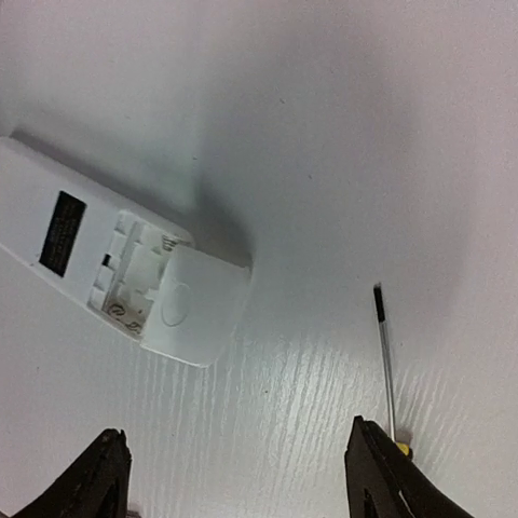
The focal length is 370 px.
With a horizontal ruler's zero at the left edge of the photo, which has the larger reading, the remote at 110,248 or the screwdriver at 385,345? the screwdriver
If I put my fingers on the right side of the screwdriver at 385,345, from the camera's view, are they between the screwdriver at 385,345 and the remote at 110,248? no
